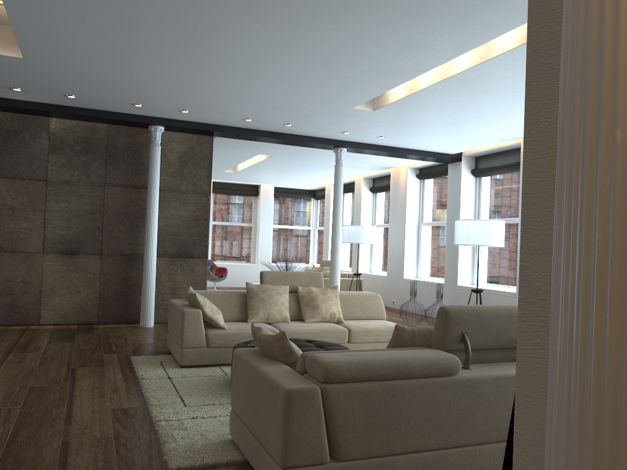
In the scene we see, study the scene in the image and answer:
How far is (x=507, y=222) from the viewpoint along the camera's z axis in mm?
9048

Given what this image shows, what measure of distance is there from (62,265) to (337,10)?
18.3 ft

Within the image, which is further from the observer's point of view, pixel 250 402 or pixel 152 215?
pixel 152 215

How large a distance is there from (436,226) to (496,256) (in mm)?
1844

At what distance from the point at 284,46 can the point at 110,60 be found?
72.3 inches

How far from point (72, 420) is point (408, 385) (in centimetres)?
236

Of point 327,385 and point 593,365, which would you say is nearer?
point 593,365

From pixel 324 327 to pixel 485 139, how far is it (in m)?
4.26

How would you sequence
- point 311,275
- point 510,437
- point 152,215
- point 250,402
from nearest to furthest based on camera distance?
1. point 510,437
2. point 250,402
3. point 311,275
4. point 152,215

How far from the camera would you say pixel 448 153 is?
960 cm

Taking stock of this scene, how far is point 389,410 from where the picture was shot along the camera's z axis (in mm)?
2712

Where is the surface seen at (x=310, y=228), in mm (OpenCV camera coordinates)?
(-85, -198, 16718)

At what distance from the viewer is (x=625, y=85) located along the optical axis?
865 mm

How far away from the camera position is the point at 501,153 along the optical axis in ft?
30.1

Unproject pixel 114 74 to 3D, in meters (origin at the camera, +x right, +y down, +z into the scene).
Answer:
(-2.12, -1.71, 5.80)

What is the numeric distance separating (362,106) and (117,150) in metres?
3.65

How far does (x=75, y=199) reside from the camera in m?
7.69

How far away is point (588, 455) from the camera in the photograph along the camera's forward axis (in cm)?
86

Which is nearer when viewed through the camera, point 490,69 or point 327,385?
point 327,385

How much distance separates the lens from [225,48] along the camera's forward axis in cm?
488

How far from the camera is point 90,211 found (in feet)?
25.5

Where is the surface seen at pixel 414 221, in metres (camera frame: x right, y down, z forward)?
(2.13, -0.29, 11.43)

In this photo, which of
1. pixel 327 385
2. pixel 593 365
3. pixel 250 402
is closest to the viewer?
pixel 593 365
